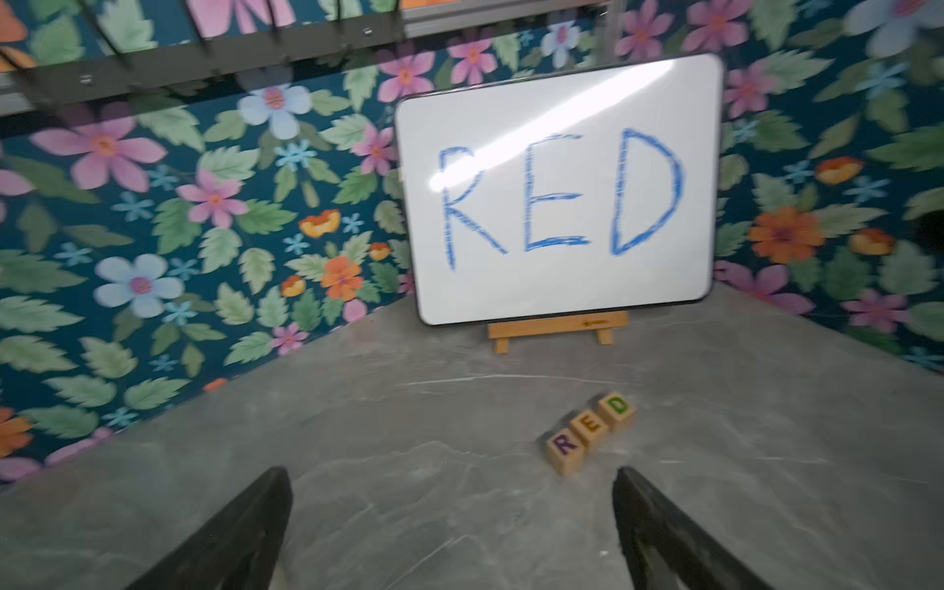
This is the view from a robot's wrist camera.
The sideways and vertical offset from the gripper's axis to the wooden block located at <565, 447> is 11.9 centimetres to the right and 21.2 centimetres down.
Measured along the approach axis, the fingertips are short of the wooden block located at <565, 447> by 18.9 centimetres.
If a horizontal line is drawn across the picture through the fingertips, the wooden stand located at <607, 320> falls above it.
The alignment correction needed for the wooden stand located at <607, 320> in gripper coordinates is 21.5 centimetres to the right and 15.1 centimetres down.
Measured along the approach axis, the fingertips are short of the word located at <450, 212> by 40.2 centimetres.
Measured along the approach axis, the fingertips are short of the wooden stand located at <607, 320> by 34.0 centimetres.
